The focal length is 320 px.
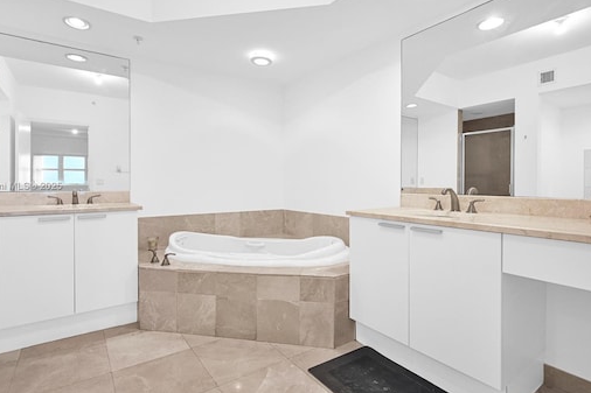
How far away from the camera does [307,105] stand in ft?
10.9

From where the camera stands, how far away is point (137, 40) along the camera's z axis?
247 cm

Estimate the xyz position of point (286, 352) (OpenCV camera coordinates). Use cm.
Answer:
(-6, 98, 203)

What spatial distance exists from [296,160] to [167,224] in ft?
4.87

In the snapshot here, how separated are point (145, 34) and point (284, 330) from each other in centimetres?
240

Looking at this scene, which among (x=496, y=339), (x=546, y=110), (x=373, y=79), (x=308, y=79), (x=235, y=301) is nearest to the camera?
(x=496, y=339)

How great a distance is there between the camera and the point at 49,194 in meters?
2.51

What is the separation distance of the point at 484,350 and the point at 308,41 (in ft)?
7.69

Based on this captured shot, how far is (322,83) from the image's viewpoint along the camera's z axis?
10.3ft

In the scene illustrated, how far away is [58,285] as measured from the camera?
2.11m

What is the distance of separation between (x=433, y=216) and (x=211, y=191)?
221 cm

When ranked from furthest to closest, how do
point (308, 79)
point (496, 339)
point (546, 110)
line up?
1. point (308, 79)
2. point (546, 110)
3. point (496, 339)

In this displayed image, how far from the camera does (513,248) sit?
1367 mm

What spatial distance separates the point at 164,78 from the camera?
2.96 metres

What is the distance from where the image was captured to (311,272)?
2.16 metres

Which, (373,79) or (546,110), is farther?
(373,79)

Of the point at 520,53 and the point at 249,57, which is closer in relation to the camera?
the point at 520,53

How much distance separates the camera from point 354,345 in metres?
2.14

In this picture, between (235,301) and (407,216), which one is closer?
(407,216)

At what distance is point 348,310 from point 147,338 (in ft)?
4.56

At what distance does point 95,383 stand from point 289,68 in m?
2.88

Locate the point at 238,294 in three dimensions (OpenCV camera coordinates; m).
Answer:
(-0.39, 0.67, 2.18)

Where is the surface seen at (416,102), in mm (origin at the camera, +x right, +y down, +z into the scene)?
(887, -700, 2349)
